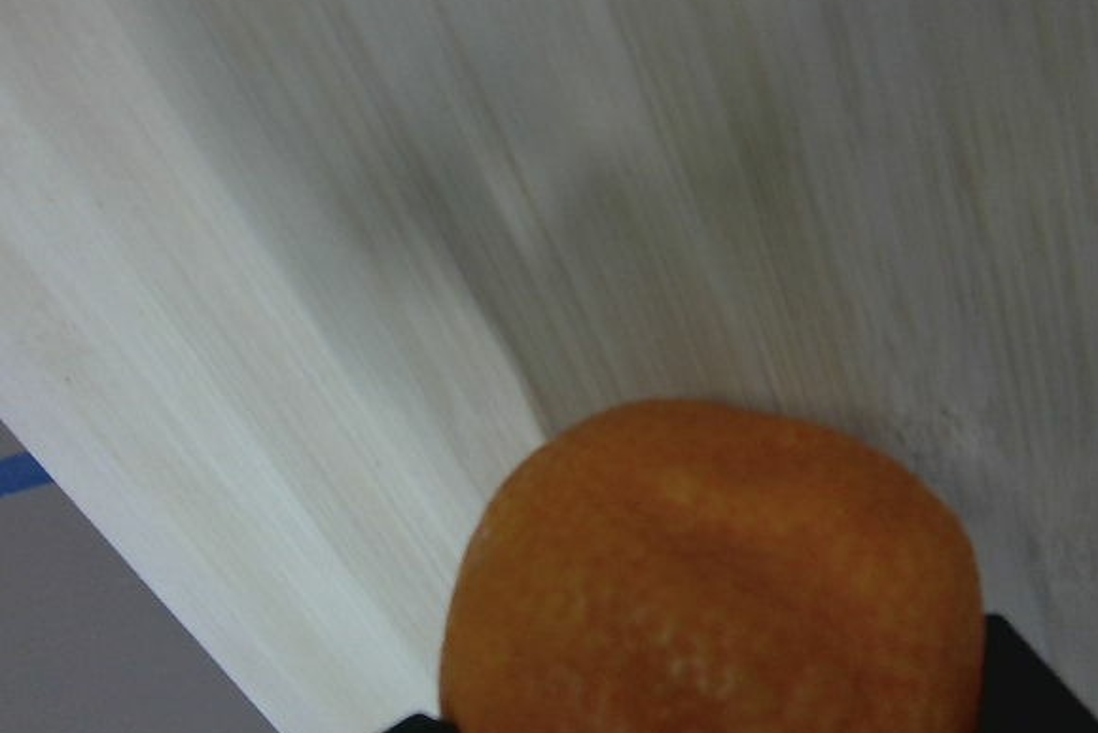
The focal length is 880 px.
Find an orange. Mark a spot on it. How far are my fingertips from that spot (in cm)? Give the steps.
Where the fingertips would meet: pixel (678, 638), depth ≈ 16.0 cm
Orange: pixel (705, 589), depth ≈ 11.5 cm
Forward = object depth - fingertip depth = 11.5 - 16.0 = -4.5 cm
Right of the fingertips ≈ 0.0 cm
Down from the fingertips ≈ -2.3 cm
Straight-line distance = √(forward² + right² + down²) = √((-4.5)² + 0.0² + (-2.3)²) = 5.1 cm
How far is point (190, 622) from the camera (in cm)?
20.6
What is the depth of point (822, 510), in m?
0.124
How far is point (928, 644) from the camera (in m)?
0.116
